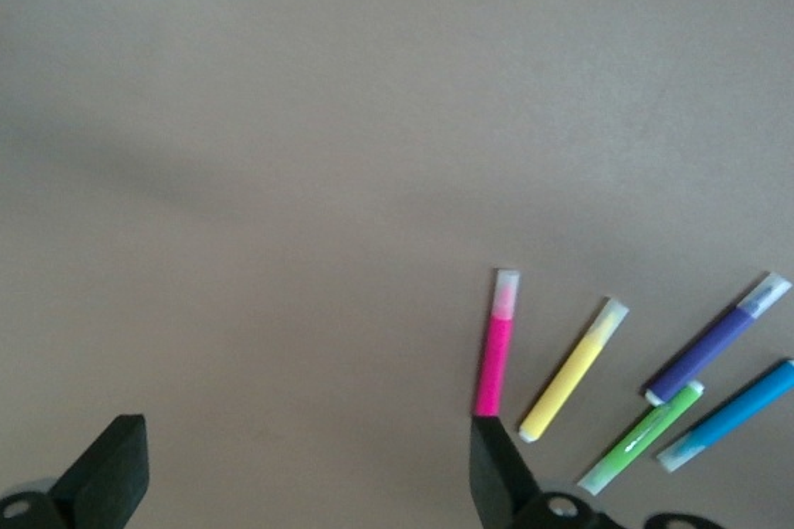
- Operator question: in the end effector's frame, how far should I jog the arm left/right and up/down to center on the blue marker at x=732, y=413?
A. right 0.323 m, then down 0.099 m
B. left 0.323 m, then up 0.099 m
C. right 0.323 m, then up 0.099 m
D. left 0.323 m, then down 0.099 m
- A
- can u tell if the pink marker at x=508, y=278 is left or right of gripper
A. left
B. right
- B
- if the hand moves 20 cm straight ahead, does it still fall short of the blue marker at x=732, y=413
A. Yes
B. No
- A
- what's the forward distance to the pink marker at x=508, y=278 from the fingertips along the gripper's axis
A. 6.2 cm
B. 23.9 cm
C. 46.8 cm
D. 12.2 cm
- B
